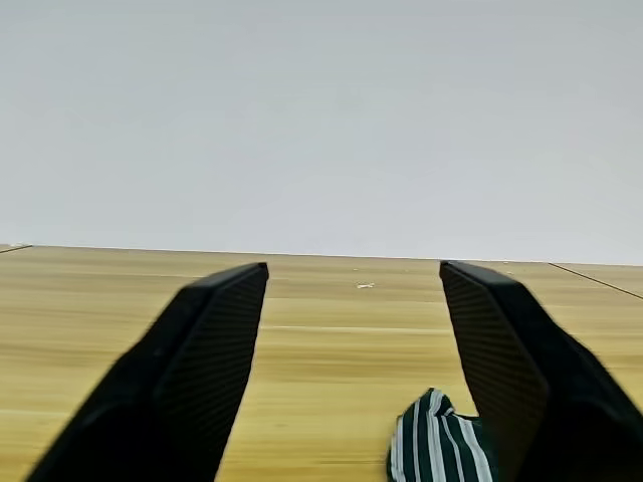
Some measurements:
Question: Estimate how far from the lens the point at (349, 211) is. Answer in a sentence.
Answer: From the lens, the point at (349, 211) is about 683 mm away.

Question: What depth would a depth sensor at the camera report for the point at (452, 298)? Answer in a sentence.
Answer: Relative to the camera, the point at (452, 298) sits at a depth of 93 mm.

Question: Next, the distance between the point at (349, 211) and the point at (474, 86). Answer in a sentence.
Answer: The straight-line distance between the point at (349, 211) and the point at (474, 86) is 356 mm.

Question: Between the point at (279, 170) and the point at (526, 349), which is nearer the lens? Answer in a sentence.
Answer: When the point at (526, 349) and the point at (279, 170) are compared by distance to the camera, the closer is the point at (526, 349).

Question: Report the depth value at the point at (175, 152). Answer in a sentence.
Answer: The distance from the camera to the point at (175, 152) comes out to 640 mm.

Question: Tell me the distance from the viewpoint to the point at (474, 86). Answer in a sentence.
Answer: Seen from the camera, the point at (474, 86) lies at a depth of 622 mm.

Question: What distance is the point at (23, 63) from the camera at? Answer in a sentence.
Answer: The z-distance from the camera to the point at (23, 63) is 583 mm.

